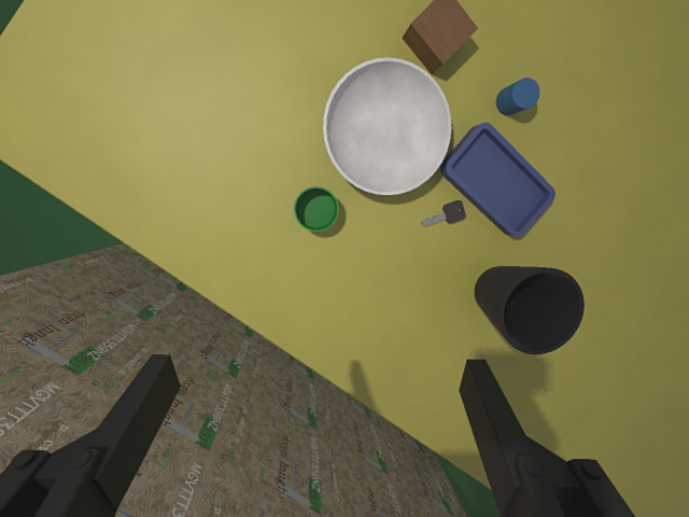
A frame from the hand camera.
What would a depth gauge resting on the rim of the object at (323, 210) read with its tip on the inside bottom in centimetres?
2.3
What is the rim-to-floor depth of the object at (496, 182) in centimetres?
1.1
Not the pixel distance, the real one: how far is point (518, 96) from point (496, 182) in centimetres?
8.6
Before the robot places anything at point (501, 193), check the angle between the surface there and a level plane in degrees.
0
